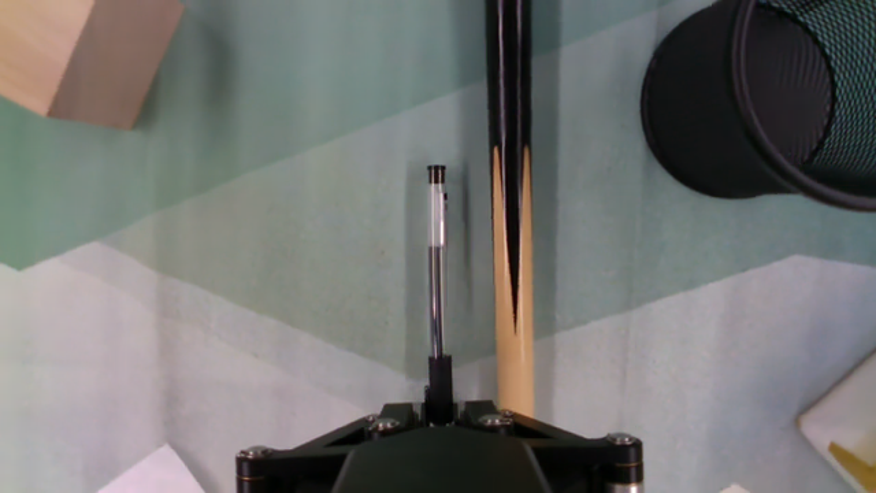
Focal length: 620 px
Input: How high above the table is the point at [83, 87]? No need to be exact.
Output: ~0.05 meters
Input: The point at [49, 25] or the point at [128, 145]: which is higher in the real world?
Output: the point at [49, 25]
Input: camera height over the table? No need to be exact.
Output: ~0.28 meters
